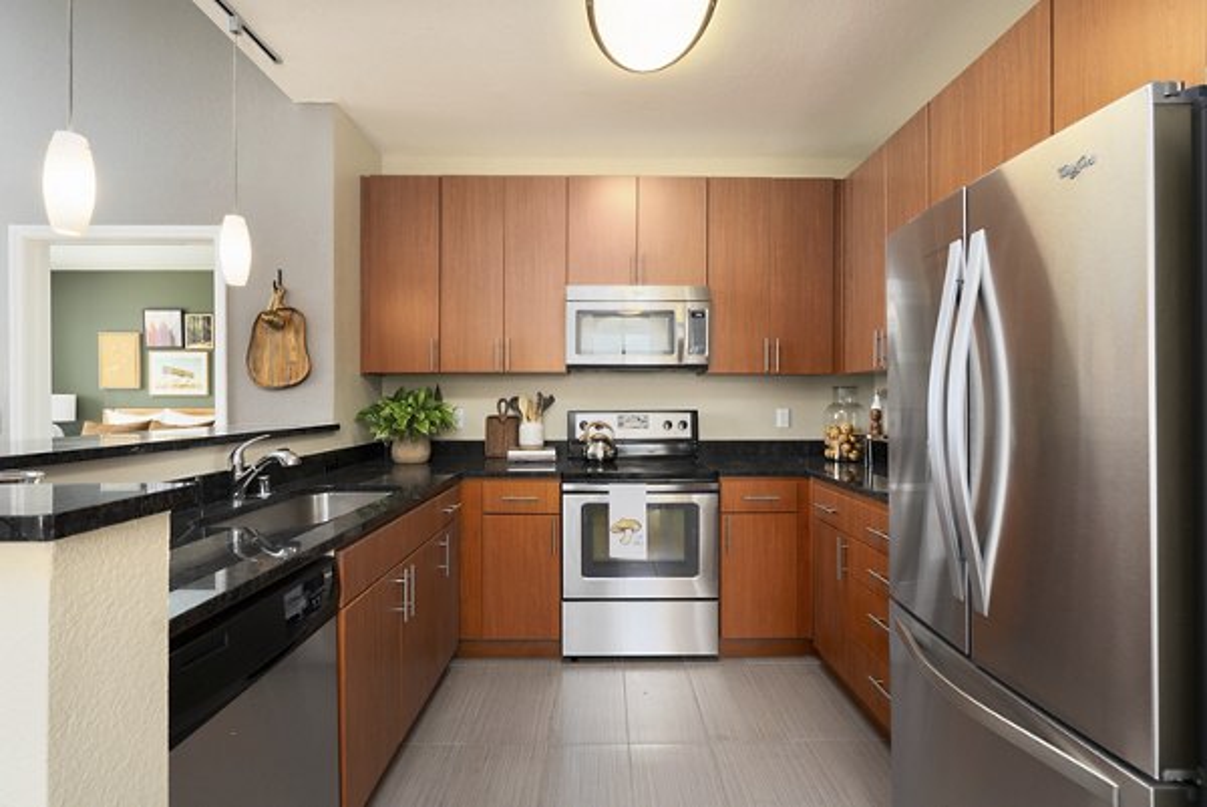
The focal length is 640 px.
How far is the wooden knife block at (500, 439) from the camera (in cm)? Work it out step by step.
Endpoints: (502, 414), (502, 459)
True span ≈ 25.0 cm
Span in the image = 459 - 414 = 45 px
Distance from the camera = focal length * true span / span in the image = 640 * 25.0 / 45 = 355.6 cm
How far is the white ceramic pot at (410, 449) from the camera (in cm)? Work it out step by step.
Endpoints: (390, 453), (431, 450)
True span ≈ 21.4 cm
Span in the image = sqrt((431 - 390)^2 + (453 - 450)^2) = 41 px
Distance from the camera = focal length * true span / span in the image = 640 * 21.4 / 41 = 334.0 cm
